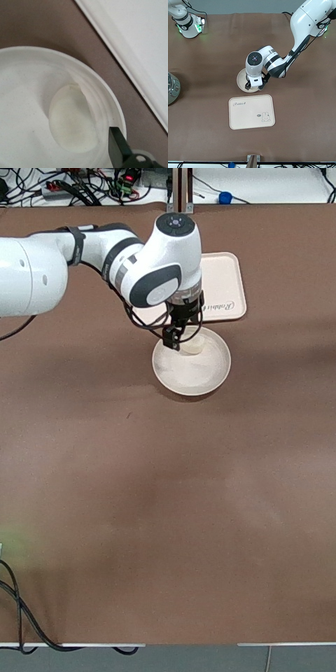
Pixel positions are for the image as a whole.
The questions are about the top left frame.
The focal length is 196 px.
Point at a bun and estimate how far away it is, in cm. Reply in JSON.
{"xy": [73, 118], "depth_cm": 18.0}
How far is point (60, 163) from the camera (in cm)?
23.3
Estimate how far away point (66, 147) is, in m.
0.181
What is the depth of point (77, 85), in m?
0.207
